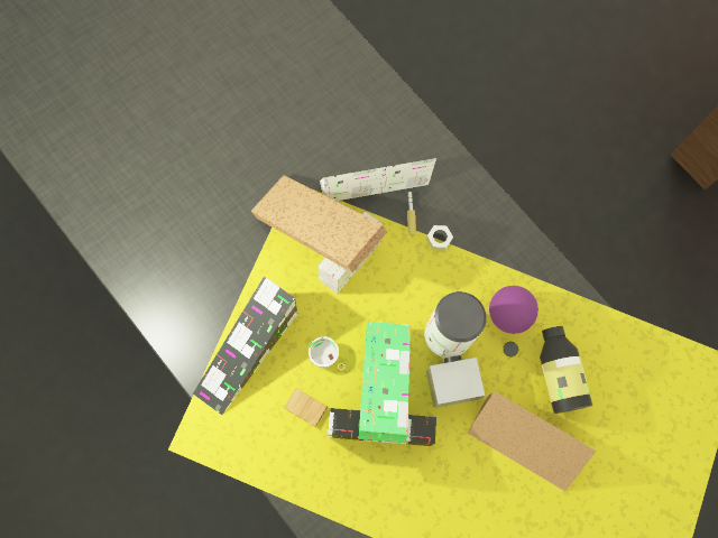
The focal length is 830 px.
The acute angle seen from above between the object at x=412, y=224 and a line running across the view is 88 degrees.
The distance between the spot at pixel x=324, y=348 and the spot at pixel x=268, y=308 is 10.9 centimeters.
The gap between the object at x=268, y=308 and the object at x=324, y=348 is 4.3 centimeters.
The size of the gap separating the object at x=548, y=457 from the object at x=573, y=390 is 2.1 centimeters.
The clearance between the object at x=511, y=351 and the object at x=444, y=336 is 4.6 centimeters.
